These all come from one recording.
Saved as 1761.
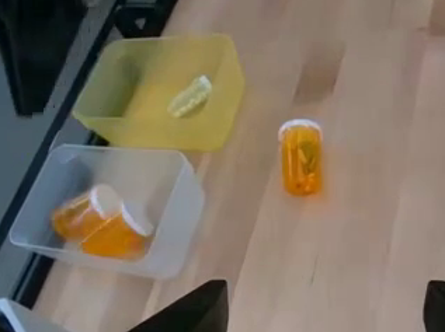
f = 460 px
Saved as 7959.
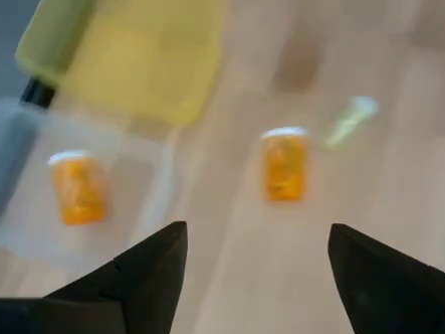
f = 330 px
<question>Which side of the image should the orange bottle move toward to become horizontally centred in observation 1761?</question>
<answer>left</answer>
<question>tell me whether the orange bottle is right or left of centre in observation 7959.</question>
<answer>left</answer>
